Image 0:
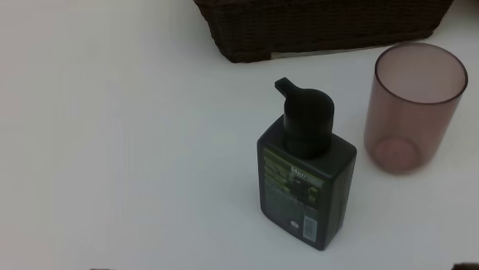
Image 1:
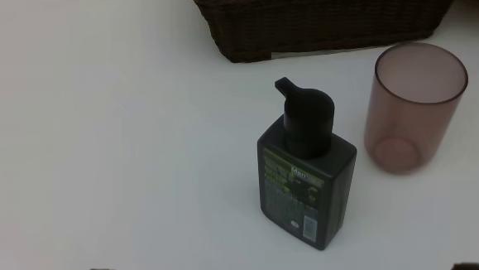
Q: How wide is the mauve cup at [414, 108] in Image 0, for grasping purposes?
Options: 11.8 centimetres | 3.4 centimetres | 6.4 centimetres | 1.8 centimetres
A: 6.4 centimetres
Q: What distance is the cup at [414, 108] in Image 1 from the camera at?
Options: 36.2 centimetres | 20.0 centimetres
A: 36.2 centimetres
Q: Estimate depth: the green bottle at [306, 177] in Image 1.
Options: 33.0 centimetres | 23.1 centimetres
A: 33.0 centimetres
